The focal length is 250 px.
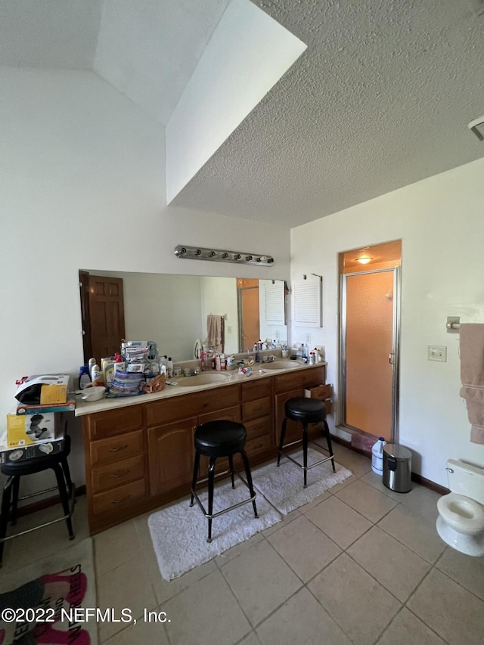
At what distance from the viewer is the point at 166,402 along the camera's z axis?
6.07 ft

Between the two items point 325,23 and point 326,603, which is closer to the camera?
point 325,23

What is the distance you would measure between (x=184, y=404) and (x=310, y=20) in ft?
6.87

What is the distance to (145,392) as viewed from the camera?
1.88m

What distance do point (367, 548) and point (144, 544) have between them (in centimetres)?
140

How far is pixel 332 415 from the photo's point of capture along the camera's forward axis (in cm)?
280

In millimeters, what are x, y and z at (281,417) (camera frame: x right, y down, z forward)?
(392, 942, 2482)

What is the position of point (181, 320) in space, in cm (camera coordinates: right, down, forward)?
(-59, -2, 242)

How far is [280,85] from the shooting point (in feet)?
3.63

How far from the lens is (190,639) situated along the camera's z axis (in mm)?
1138

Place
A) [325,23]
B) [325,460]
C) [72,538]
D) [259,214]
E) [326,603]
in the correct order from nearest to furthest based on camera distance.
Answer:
[325,23], [326,603], [72,538], [325,460], [259,214]

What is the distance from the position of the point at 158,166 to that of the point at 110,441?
2.22m

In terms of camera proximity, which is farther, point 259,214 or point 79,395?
point 259,214

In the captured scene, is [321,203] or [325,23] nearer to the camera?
[325,23]

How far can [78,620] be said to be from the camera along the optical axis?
47.4 inches

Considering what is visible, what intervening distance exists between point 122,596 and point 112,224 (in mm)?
2369

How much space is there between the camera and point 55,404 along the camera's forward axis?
1536 millimetres

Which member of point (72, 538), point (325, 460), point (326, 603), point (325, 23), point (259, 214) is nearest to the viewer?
point (325, 23)

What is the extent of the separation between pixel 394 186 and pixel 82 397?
2.91 meters

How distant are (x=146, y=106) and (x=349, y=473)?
3577 millimetres

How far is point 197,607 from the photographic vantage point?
126 cm

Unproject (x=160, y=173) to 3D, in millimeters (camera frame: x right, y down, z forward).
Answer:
(-717, -1314, 2215)

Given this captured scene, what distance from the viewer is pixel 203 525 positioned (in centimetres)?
171
